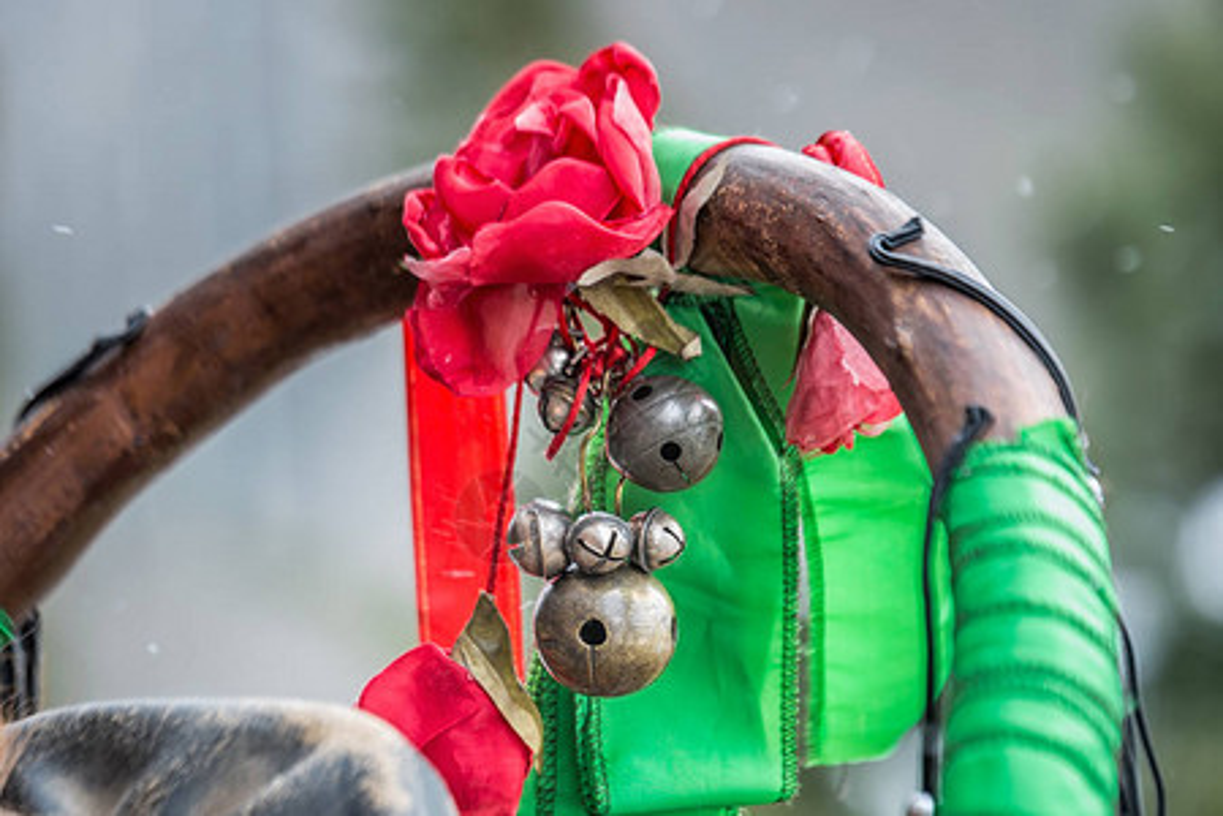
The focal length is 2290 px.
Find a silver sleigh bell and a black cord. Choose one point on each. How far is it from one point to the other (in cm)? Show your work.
Silver sleigh bell: at (604, 632), depth ~ 73.0 cm
Black cord: at (928, 545), depth ~ 62.4 cm
Gap across the image ~ 9.5 cm
Depth gap = 73.0 - 62.4 = 10.6 cm
Straight-line distance = sqrt(gap across the image**2 + depth gap**2) = sqrt(9.5**2 + 10.6**2) = 14.2 cm
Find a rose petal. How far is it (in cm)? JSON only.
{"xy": [558, 243], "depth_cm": 71.7}
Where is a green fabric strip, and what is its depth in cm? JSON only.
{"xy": [871, 597], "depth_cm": 79.0}
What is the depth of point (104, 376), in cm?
91.3
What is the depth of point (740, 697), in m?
0.77
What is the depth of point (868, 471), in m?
0.79
